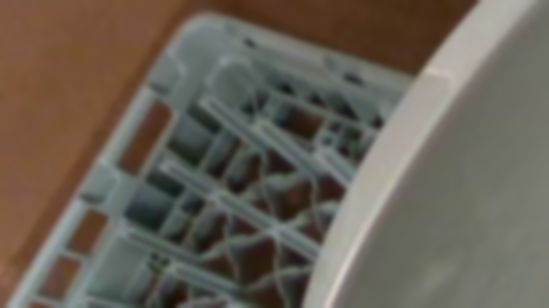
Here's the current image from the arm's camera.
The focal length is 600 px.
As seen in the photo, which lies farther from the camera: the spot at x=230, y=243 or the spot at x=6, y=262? The spot at x=6, y=262
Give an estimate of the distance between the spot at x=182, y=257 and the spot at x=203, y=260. ~1.6 cm
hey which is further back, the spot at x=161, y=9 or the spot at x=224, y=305 The spot at x=161, y=9
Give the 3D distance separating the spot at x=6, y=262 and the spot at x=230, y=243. ~27.3 cm
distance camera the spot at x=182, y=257 ~46.7 cm
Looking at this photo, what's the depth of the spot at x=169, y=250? ~46.8 cm
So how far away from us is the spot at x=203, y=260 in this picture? ~46.5 cm
